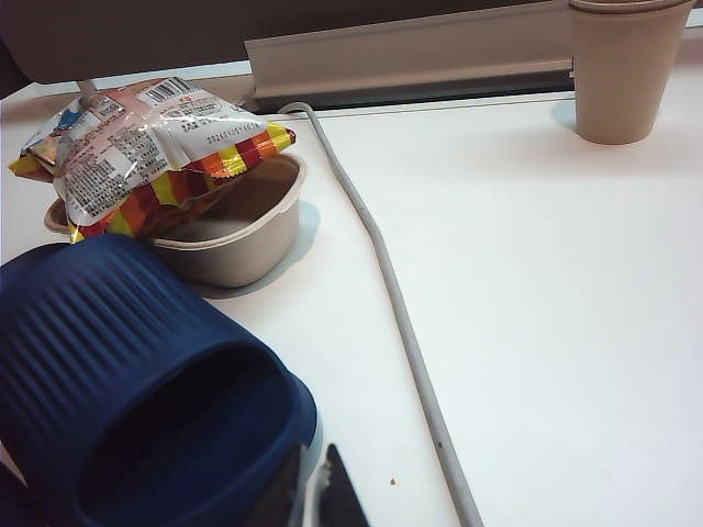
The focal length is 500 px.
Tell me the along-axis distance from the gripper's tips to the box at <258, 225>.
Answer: 19.5 cm.
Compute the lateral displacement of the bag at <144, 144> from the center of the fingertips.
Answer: 11.3 cm to the left.
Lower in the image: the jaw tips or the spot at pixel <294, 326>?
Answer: The jaw tips.
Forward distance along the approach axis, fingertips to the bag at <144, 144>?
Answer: 20.5 cm.
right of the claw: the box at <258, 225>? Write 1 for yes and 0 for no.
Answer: 0
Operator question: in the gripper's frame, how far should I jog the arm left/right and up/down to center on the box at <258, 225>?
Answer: 5.3 cm to the left, 5.2 cm down.
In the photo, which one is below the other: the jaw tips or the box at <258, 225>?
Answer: The jaw tips.
